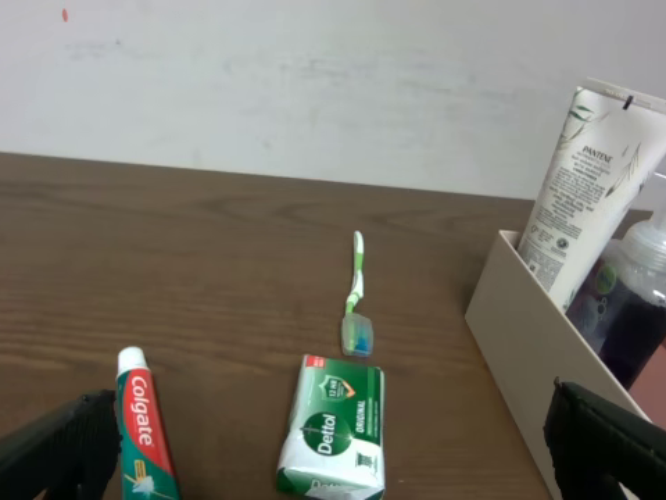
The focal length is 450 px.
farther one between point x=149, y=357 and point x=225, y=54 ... point x=225, y=54
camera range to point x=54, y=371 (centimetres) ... 29
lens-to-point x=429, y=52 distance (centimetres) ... 55
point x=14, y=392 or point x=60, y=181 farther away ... point x=60, y=181
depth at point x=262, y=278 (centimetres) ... 41
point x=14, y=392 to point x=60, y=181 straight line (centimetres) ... 32
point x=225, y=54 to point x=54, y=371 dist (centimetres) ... 39
